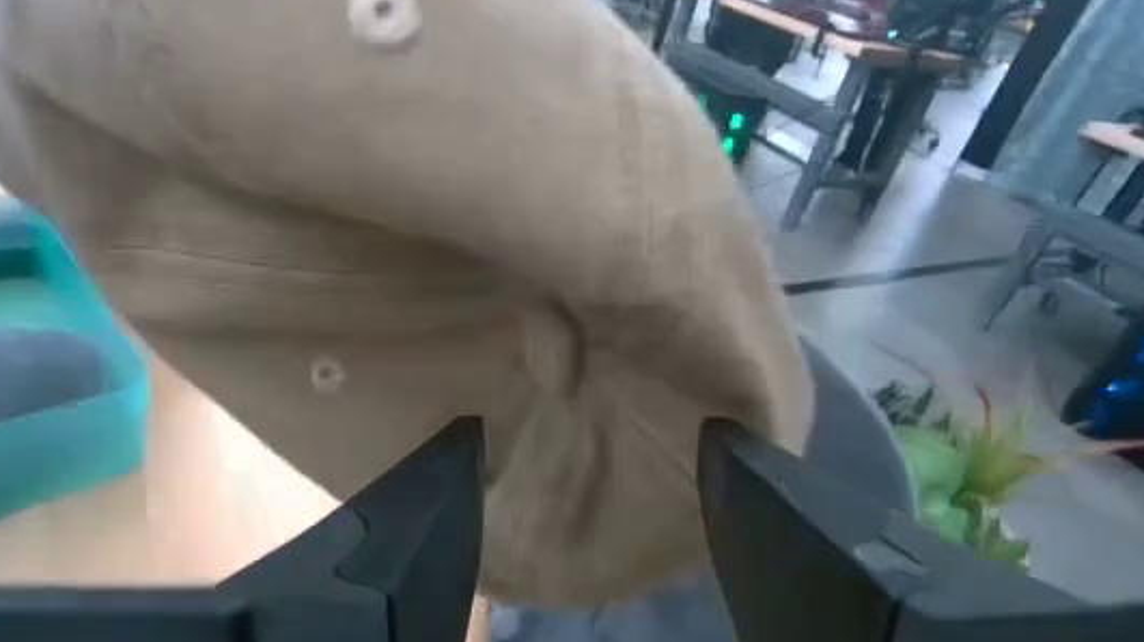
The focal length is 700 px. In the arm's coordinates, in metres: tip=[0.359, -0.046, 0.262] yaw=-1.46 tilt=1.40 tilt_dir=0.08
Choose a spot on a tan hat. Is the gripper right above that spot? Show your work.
Tan hat: at (369, 160)
Going straight down, the gripper lands at: (592, 457)
Error right in the picture ≈ -0.037 m
Error up in the picture ≈ -0.006 m, after correcting for the viewing angle (in raw pixels, the point is above the landing spot)
Picture right, in the arm's axes = (cos(yaw), sin(yaw)) = (cos(-1.46), sin(-1.46)) = (0.111, -0.994)
Picture up, in the arm's axes = (-sin(yaw), cos(yaw)) = (0.994, 0.111)
Move = error right × picture right + error up × picture up = -0.037 × (0.111, -0.994) + (-0.006) × (0.994, 0.111) = (-0.010, 0.036) m
New position = tip + move = (0.359, -0.046) + (-0.010, 0.036) = (0.349, -0.010) m
Length of the move = √((-0.010)² + 0.036²) = 0.037 m
Lined up (within 0.02 m)? 0.037 ≥ 0.02, so no
